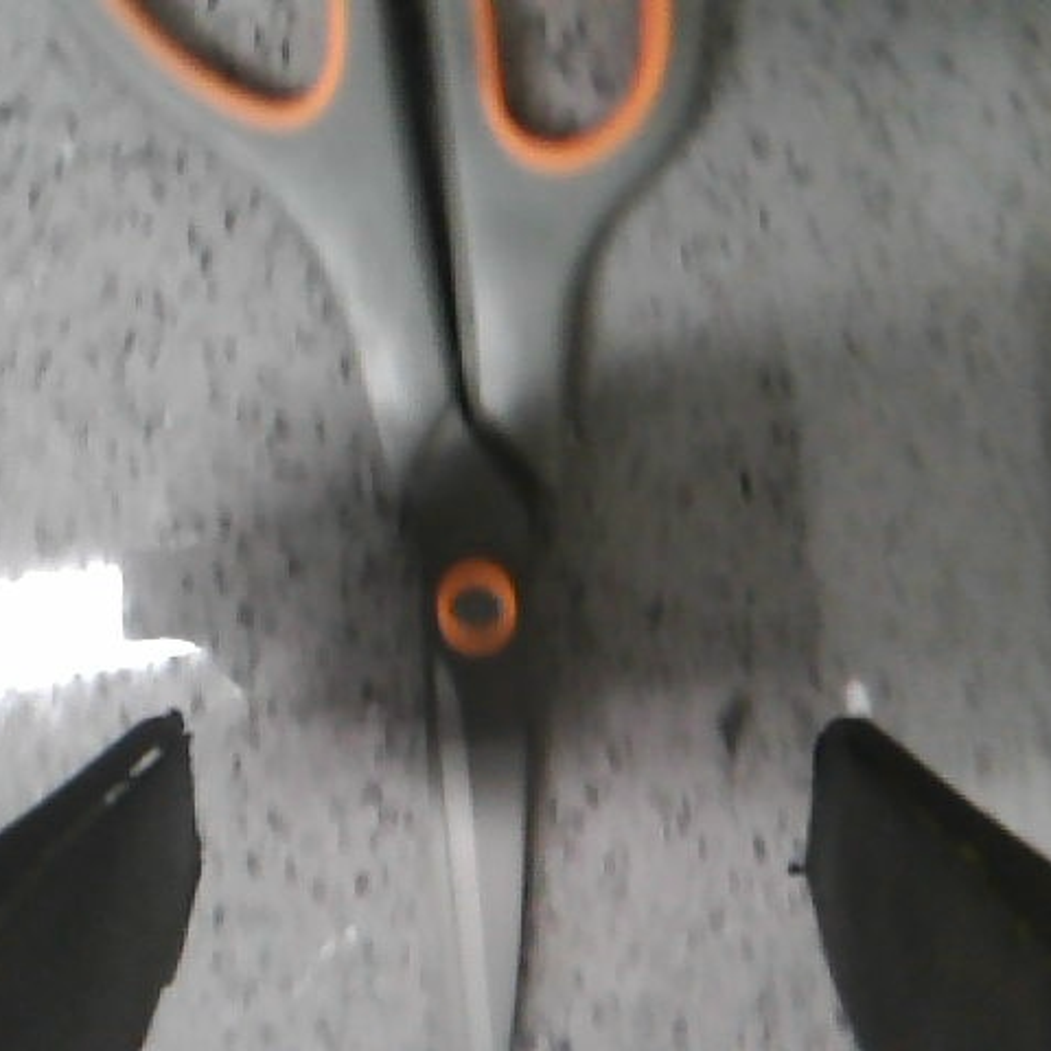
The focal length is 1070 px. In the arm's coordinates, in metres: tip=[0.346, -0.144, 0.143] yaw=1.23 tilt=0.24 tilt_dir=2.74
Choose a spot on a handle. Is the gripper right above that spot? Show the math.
Handle: pixel (327, 147)
Spot straight below the gripper: (518, 705)
Error right in the picture ≈ -0.021 m
Error up in the picture ≈ 0.073 m
Picture right, in the arm's axes = (cos(yaw), sin(yaw)) = (cos(1.23), sin(1.23)) = (0.334, 0.942)
Picture up, in the arm's axes = (-sin(yaw), cos(yaw)) = (-0.942, 0.334)
Move = error right × picture right + error up × picture up = -0.021 × (0.334, 0.942) + 0.073 × (-0.942, 0.334) = (-0.076, 0.005) m
Goal = tip + move = (0.346, -0.144) + (-0.076, 0.005) = (0.270, -0.139) m
Distance to move = √((-0.076)² + 0.005²) = 0.076 m
Lined up (within 0.02 m)? 0.076 ≥ 0.02, so no
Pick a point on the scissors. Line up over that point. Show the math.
Scissors: pixel (454, 220)
Spot straight below the gripper: (518, 705)
Error right in the picture ≈ -0.006 m
Error up in the picture ≈ 0.065 m
Picture right, in the arm's axes = (cos(yaw), sin(yaw)) = (cos(1.23), sin(1.23)) = (0.334, 0.942)
Picture up, in the arm's axes = (-sin(yaw), cos(yaw)) = (-0.942, 0.334)
Move = error right × picture right + error up × picture up = -0.006 × (0.334, 0.942) + 0.065 × (-0.942, 0.334) = (-0.063, 0.016) m
Goal = tip + move = (0.346, -0.144) + (-0.063, 0.016) = (0.283, -0.128) m
Distance to move = √((-0.063)² + 0.016²) = 0.065 m
Lined up already (within 0.02 m)? 0.065 ≥ 0.02, so no
